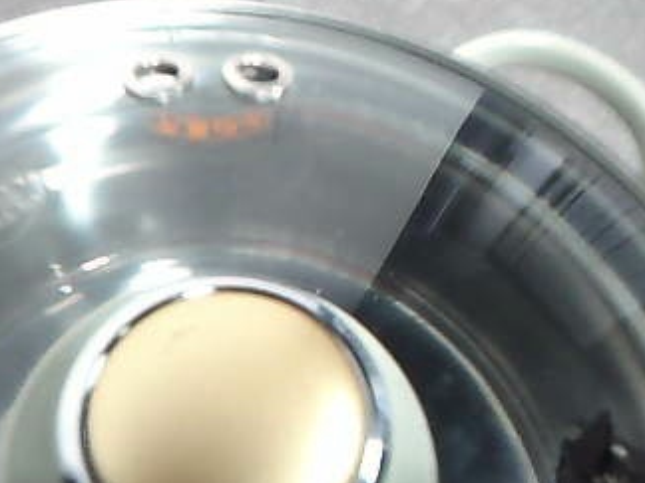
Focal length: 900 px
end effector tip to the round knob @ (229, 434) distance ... 1.4 cm
